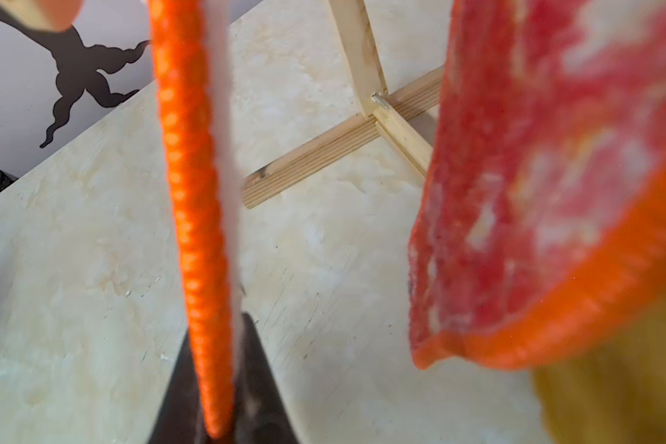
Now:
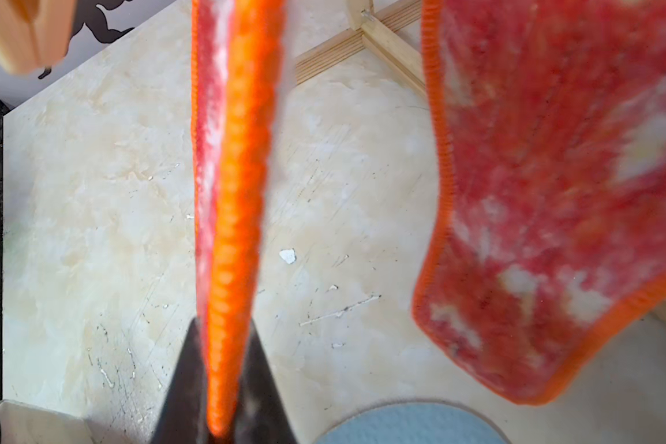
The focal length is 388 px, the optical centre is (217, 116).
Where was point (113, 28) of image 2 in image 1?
[116, 91]
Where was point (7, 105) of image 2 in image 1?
[7, 179]
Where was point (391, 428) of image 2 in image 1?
out of view
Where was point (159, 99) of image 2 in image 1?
[148, 186]
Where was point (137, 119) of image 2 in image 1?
[123, 210]
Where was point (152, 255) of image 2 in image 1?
[117, 407]
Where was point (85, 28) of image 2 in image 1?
[86, 93]
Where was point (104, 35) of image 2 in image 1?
[105, 99]
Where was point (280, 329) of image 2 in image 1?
out of view
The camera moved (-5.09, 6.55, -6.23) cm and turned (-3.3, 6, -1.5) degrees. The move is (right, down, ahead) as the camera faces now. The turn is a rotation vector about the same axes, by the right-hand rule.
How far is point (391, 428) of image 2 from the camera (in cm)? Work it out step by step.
Same point in image 1: out of view, so can't triangulate
Estimated depth ≈ 21.9 cm
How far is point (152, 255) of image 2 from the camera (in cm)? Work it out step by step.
Same point in image 1: (117, 407)
Lens distortion: small, but non-square pixels can throw off triangulation
Estimated depth ≈ 35.3 cm
